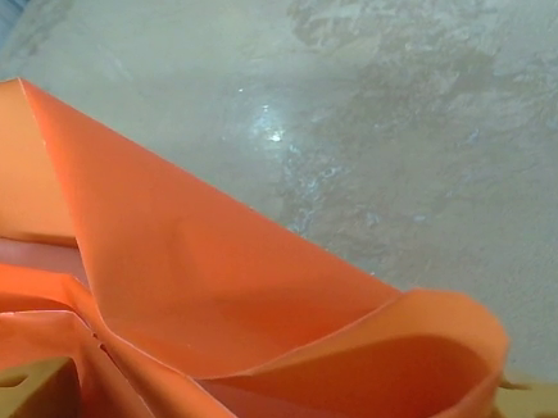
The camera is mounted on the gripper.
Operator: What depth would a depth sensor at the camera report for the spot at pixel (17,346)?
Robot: 97 mm.
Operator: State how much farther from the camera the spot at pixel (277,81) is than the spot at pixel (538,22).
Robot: 75 mm.
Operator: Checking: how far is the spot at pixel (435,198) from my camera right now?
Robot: 263 mm.
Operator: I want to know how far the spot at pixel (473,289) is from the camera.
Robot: 234 mm.
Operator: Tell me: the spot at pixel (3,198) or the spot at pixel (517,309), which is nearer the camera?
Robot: The spot at pixel (3,198).
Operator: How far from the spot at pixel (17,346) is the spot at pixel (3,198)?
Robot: 53 mm.
